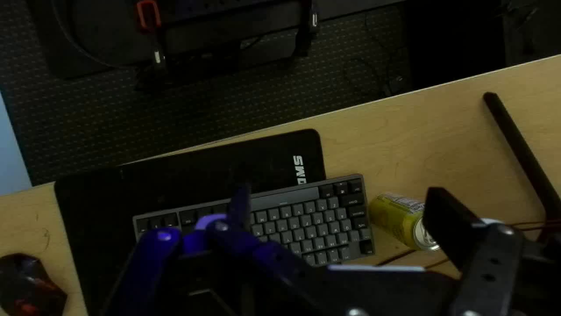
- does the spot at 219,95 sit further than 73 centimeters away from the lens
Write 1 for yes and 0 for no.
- 1
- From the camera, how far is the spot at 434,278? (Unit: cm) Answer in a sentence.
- The depth of the spot at 434,278 is 9.3 centimeters.
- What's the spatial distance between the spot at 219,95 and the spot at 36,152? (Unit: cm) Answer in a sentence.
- distance from the spot at 219,95 to the spot at 36,152 is roughly 72.0 centimeters
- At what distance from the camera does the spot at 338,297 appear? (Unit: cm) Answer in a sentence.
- The camera sees the spot at 338,297 at a depth of 7.4 centimeters.
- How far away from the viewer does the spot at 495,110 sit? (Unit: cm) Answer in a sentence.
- The z-distance from the camera to the spot at 495,110 is 55.8 centimeters.
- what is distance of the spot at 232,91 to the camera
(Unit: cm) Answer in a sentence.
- Along the camera's viewing axis, the spot at 232,91 is 130.2 centimeters out.
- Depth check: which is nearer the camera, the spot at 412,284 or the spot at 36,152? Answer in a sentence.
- Weighing the spot at 412,284 against the spot at 36,152 for camera distance, the nearer is the spot at 412,284.
